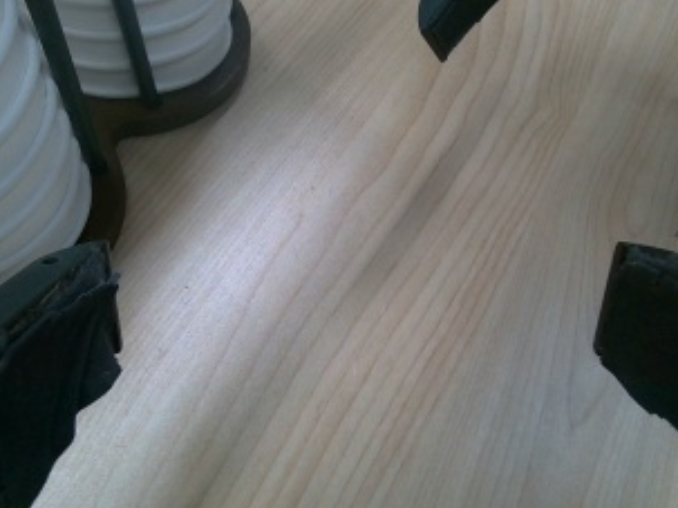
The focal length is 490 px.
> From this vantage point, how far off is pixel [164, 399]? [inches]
~6.2 inches
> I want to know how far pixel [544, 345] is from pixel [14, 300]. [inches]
~7.2 inches
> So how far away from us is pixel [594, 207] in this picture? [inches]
~9.1 inches
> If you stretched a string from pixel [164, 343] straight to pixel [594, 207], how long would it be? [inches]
~7.7 inches
